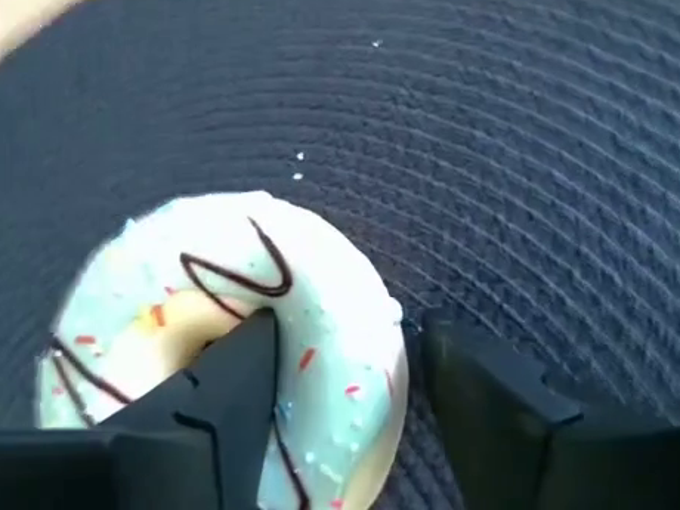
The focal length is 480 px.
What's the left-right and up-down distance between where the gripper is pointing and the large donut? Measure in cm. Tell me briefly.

Move the gripper 2.7 centimeters left and 2.0 centimeters up.

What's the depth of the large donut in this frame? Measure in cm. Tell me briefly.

Estimated at 9.7 centimeters.

